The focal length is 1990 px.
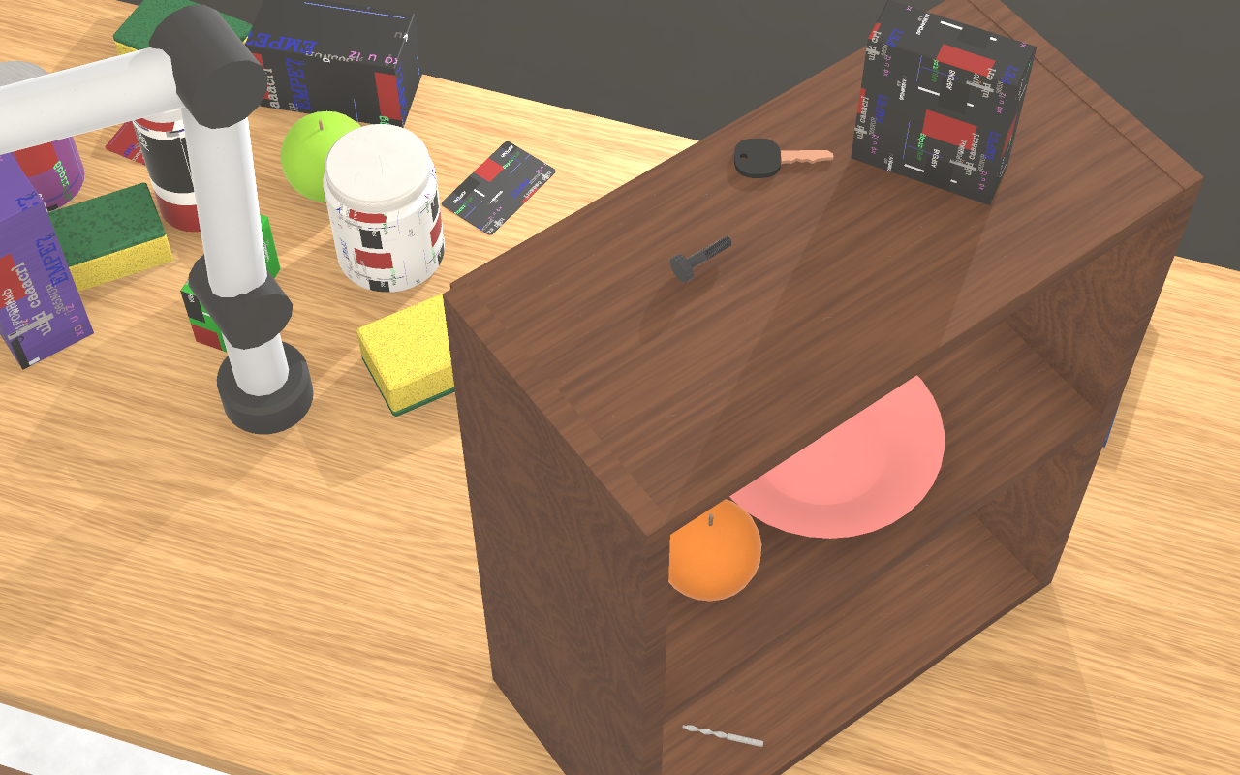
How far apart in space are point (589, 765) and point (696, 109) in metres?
0.987

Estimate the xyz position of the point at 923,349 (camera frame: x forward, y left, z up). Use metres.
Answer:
(0.994, -0.152, 0.019)

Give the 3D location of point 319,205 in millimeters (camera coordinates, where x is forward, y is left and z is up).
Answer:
(1627, 246, 148)

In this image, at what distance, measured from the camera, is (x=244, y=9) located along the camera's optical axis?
2200mm

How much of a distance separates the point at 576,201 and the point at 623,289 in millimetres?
623

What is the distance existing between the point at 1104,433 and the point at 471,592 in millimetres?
463

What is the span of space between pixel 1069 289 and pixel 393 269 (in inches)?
22.50

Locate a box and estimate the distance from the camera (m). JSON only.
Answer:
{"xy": [337, 59], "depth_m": 1.616}

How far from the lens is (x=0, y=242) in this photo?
1425 millimetres

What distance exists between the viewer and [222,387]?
1.488 meters

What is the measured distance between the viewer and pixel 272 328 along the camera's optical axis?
141.3 centimetres

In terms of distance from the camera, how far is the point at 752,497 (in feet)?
3.886

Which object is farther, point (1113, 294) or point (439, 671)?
point (439, 671)

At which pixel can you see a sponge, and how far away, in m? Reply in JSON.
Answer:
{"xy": [111, 236], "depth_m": 1.561}

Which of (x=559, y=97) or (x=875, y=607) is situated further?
(x=559, y=97)

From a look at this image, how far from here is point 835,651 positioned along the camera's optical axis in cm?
138.9

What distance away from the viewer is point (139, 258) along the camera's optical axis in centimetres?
157.5

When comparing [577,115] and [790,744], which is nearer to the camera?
[790,744]

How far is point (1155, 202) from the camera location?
104.5cm
